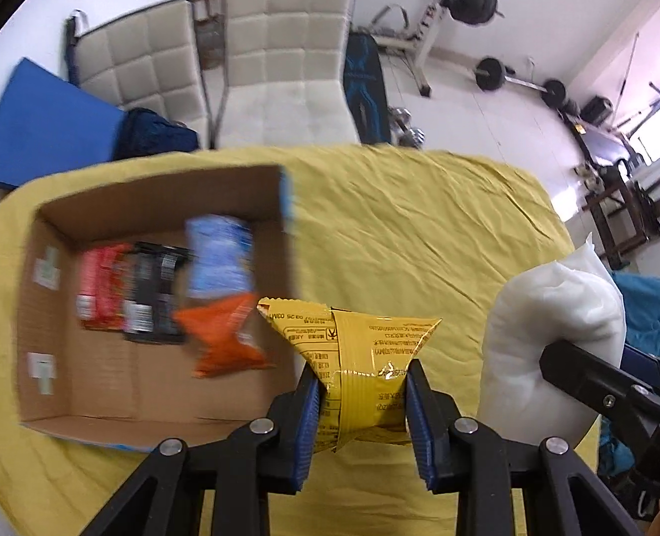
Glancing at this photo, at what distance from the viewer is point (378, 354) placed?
108 mm

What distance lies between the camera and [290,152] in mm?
412

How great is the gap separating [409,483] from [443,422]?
0.314 meters

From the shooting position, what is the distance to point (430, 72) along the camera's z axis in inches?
69.64

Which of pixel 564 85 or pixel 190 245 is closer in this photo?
pixel 190 245

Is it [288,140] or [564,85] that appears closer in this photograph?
[288,140]

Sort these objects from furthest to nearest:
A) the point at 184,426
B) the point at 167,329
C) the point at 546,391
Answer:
the point at 167,329 > the point at 184,426 > the point at 546,391

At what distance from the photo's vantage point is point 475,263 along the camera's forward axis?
40.4cm

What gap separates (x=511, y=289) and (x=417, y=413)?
0.229ft

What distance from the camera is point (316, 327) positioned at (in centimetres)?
11.6

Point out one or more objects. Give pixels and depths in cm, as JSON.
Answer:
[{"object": "white bag", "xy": [518, 355], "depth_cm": 11.0}, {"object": "black packet", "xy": [156, 307], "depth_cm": 31.4}, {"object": "yellow cloth", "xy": [433, 228], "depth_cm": 41.6}, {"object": "light blue packet", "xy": [218, 258], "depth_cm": 31.2}, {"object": "red packet", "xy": [98, 291], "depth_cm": 28.9}, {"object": "yellow packet", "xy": [358, 347], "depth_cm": 11.0}]

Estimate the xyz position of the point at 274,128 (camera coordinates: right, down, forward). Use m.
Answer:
(-0.171, -0.414, 0.836)

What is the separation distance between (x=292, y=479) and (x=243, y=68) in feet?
3.611

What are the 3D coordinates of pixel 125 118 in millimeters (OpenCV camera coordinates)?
(-611, -445, 672)

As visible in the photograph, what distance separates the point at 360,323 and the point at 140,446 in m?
0.219

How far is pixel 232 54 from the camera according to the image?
2.554 feet

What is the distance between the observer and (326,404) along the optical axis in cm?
10.0

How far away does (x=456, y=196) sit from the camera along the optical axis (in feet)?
1.427
